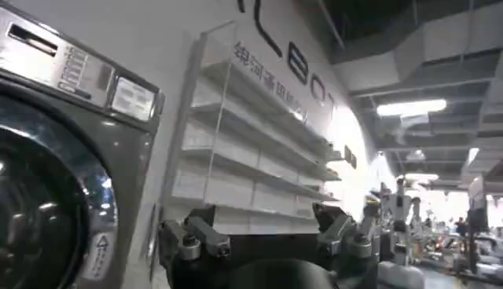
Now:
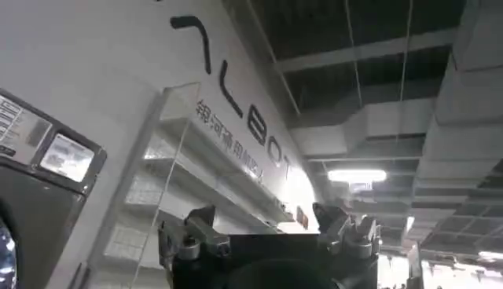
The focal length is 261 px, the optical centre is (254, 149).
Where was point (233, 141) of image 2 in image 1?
[275, 83]
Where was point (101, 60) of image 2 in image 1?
[137, 12]
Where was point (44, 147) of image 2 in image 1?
[112, 90]
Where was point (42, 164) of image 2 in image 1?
[113, 106]
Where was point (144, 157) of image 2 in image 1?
[192, 105]
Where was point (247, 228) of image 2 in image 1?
[297, 168]
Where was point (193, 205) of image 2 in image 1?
[243, 149]
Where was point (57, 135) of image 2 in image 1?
[120, 78]
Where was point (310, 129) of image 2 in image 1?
[355, 61]
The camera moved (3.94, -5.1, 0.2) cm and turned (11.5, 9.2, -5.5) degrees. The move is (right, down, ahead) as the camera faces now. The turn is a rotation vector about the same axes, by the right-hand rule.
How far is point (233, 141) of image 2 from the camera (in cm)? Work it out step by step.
Match in image 1: (275, 83)
Lens distortion: small
With the camera's turn undone = (275, 83) rotated by (-11.5, -9.2, 5.5) degrees = (236, 137)
Shift in y = 137 - 141 = -4 px, too small to triangulate
Depth: about 313.6 cm
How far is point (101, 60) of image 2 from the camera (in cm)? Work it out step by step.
Match in image 1: (137, 12)
Lens distortion: small
With the camera's turn undone = (137, 12) rotated by (-11.5, -9.2, 5.5) degrees = (107, 53)
Shift in y = 53 - 60 = -7 px, too small to triangulate
Depth: about 163.8 cm
